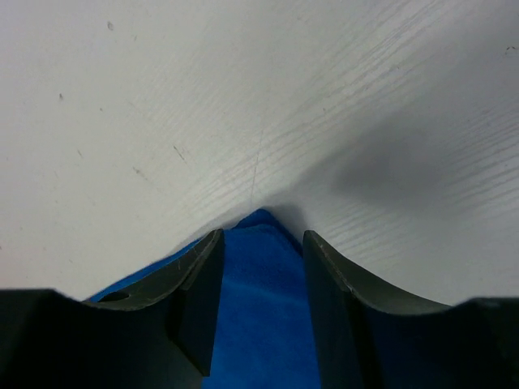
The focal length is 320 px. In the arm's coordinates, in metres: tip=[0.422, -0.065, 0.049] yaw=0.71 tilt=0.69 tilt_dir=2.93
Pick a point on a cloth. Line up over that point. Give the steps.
Cloth: at (263, 339)
Going straight down, the gripper lands at: (293, 210)
Offset right in the image ~ -0.021 m
Offset up in the image ~ -0.104 m
Image right, in the arm's axes = (cos(yaw), sin(yaw)) = (cos(0.71), sin(0.71)) = (0.758, 0.652)
Image up, in the arm's axes = (-sin(yaw), cos(yaw)) = (-0.652, 0.758)
Move = offset right * image right + offset up * image up = -0.021 * (0.758, 0.652) + (-0.104) * (-0.652, 0.758) = (0.052, -0.093) m
Target = tip + move = (0.422, -0.065) + (0.052, -0.093) = (0.474, -0.158) m
Distance to move = sqrt(0.052**2 + (-0.093)**2) = 0.107 m
Lined up before the move (within 0.02 m)? 0.107 >= 0.02, so no
